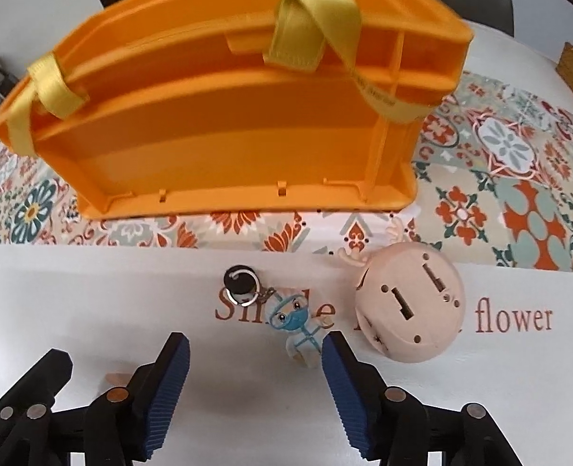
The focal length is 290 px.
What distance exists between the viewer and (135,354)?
176 millimetres

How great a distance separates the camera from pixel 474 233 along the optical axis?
199 mm

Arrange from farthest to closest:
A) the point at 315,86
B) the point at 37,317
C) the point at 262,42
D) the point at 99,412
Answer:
the point at 37,317 → the point at 315,86 → the point at 262,42 → the point at 99,412

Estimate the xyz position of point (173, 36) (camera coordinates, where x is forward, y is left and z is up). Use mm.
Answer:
(95, 44, 84)

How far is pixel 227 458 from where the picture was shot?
14.1 cm

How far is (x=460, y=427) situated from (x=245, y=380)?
0.447ft

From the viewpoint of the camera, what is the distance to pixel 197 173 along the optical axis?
19.9 centimetres

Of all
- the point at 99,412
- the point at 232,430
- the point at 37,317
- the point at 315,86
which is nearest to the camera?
the point at 99,412

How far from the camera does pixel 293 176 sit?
20.1cm

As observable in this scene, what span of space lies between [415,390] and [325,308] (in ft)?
0.268

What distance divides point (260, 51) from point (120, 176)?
154 mm

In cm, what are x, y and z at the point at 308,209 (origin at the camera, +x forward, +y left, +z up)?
(21.9, -1.6, 1.7)

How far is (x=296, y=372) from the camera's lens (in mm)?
166

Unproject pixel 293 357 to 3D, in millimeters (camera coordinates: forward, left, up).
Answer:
(170, -5, -77)

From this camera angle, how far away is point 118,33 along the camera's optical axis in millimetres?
214

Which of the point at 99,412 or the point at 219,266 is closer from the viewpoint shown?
the point at 99,412

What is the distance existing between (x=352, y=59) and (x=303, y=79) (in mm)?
26

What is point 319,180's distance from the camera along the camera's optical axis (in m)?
0.204

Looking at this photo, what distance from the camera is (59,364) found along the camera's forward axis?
92mm

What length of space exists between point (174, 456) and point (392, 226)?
22.5cm

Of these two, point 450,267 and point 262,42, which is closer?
point 262,42

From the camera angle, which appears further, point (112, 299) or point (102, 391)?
point (112, 299)

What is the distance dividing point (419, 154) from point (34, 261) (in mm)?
399
